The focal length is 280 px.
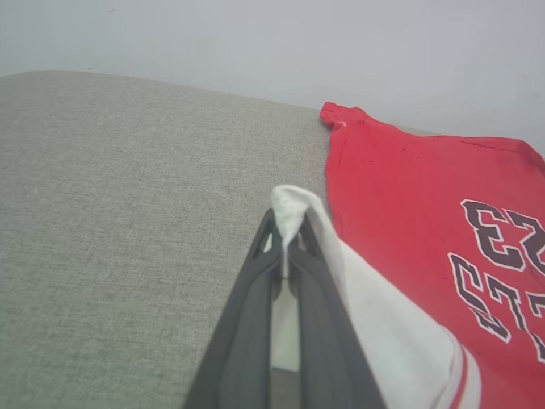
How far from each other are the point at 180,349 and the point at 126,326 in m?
0.032

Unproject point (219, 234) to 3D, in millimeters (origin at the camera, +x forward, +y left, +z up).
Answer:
(205, 37, -22)

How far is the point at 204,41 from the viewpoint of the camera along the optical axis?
515mm

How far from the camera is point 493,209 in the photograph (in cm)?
26.9

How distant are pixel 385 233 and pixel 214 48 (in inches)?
18.85

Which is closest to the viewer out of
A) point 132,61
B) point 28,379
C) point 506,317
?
point 28,379

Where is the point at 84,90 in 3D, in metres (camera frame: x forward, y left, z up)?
(0.346, 0.230, 0.139)

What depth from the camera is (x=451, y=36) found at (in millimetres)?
479

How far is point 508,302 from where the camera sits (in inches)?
7.69

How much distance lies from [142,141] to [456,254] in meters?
0.300

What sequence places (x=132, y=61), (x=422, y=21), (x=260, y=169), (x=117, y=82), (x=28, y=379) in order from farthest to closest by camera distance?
(x=132, y=61)
(x=422, y=21)
(x=117, y=82)
(x=260, y=169)
(x=28, y=379)

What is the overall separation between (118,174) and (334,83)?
1.504 ft

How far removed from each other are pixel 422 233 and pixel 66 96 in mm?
408

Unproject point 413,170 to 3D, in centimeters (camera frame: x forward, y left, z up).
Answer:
(30.0, -15.8, 3.9)

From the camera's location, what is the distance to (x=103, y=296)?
164mm

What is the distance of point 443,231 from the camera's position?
0.238m

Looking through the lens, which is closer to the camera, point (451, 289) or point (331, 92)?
point (451, 289)

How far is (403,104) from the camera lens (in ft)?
1.873

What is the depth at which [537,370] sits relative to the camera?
160 mm

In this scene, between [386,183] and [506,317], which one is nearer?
[506,317]

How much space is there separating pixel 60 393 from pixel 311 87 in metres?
0.564

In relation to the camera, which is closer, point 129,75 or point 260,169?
point 260,169

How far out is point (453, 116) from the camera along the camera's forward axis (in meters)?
0.581
